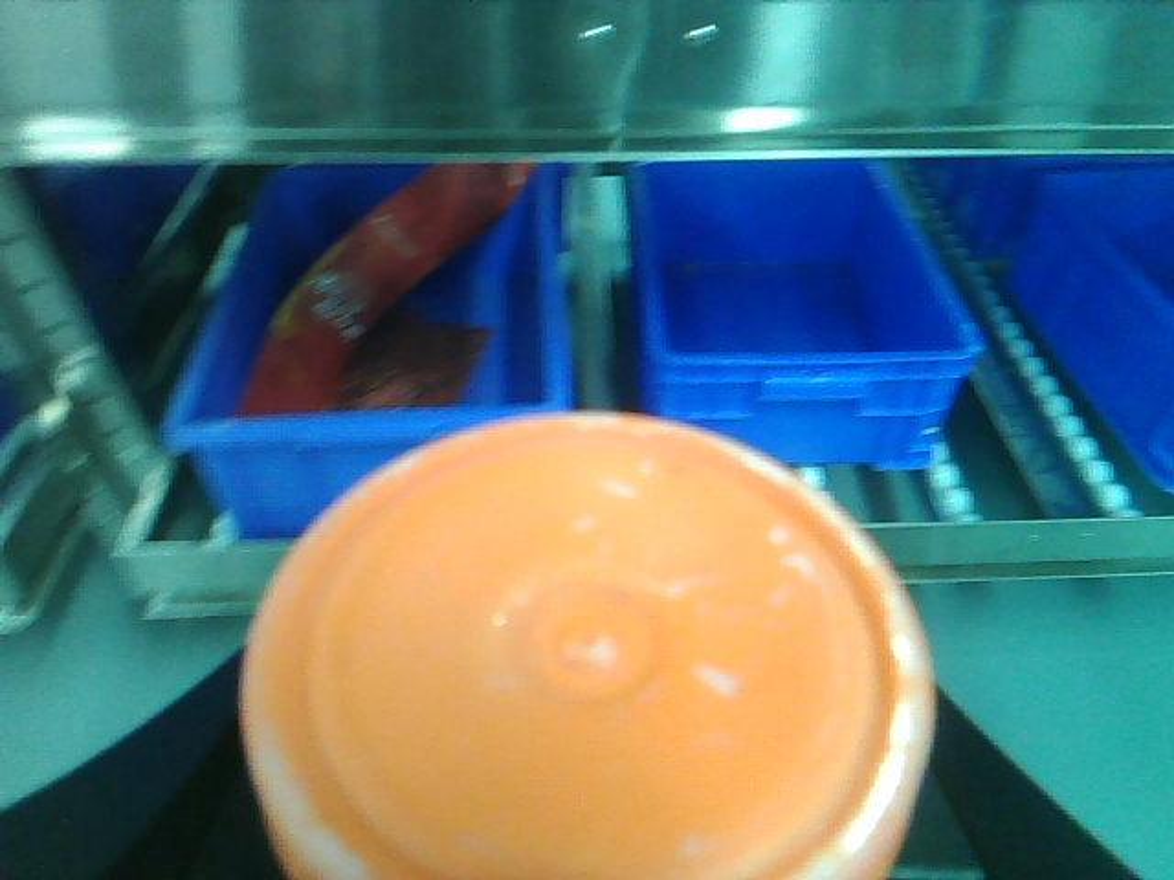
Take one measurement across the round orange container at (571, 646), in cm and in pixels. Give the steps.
True size ≈ 6.8 cm
Opposite edges: (246, 646), (927, 646)
Size in the image = 927 − 246 = 681 px
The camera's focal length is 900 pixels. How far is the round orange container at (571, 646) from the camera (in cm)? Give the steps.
Depth = focal length × true size / size in the image = 900 × 6.8 / 681 = 9.0 cm
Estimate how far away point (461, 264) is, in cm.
124.9
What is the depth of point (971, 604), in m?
0.939
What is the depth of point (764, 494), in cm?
10.1
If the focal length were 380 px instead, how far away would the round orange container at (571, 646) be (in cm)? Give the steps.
Depth = focal length × true size / size in the image = 380 × 6.8 / 681 = 3.8 cm
